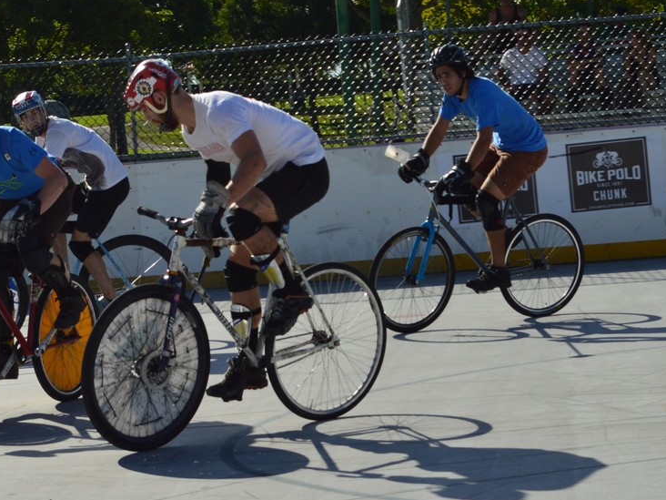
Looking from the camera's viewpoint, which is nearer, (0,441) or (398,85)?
(0,441)

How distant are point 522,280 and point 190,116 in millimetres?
3959

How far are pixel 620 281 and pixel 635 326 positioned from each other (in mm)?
2347

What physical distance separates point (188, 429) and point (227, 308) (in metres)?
4.08

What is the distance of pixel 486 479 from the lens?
17.8ft

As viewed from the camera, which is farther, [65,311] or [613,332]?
[613,332]

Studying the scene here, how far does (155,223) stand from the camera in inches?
505

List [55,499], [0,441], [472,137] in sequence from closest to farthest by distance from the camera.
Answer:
[55,499] → [0,441] → [472,137]

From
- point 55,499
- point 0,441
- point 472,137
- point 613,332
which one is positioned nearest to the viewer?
point 55,499

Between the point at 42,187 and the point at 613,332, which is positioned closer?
the point at 42,187

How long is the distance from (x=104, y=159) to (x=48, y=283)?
219 centimetres

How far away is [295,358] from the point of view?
6.58 m

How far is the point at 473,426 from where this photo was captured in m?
6.39

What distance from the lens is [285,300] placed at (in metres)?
6.43

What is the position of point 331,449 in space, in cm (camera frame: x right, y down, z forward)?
(-1, 95, 618)

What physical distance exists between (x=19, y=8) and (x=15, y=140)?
4783 cm

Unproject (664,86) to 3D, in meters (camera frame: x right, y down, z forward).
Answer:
(3.45, -1.69, 13.18)

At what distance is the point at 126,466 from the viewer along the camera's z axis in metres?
6.10

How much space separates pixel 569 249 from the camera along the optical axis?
31.0ft

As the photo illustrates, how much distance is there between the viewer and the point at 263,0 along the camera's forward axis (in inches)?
1431

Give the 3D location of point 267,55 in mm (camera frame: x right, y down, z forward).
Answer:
(-660, -1950, 12872)

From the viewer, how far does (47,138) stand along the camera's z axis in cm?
889

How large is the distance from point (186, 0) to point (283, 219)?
6506 centimetres
